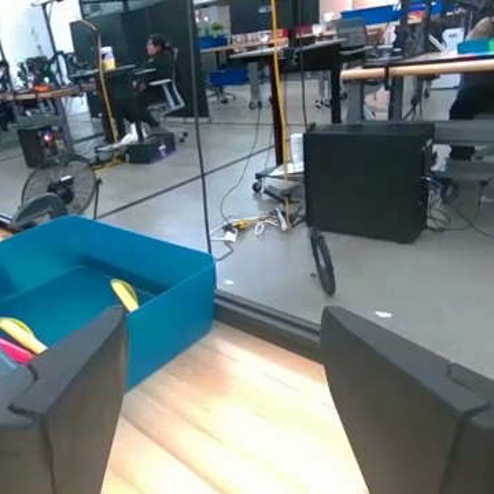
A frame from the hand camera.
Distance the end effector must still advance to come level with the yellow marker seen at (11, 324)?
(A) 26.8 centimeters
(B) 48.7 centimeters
A
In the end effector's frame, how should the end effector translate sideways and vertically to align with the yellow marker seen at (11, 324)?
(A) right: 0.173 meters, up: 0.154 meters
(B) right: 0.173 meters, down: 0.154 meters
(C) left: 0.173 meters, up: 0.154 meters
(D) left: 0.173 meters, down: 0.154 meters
D
